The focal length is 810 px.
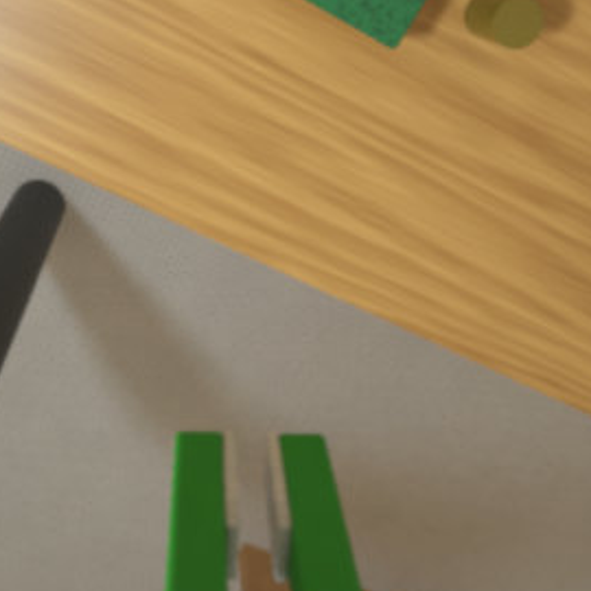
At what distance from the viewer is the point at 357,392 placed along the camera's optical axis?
156.8 centimetres

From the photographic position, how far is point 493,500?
1715 millimetres

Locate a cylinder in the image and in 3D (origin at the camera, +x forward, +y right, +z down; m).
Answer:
(504,18), at (0.392, 0.100, -0.134)

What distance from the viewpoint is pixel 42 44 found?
0.41m

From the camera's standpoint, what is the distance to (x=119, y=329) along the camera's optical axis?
144.7 cm

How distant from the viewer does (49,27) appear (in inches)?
15.89

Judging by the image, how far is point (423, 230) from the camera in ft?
1.58
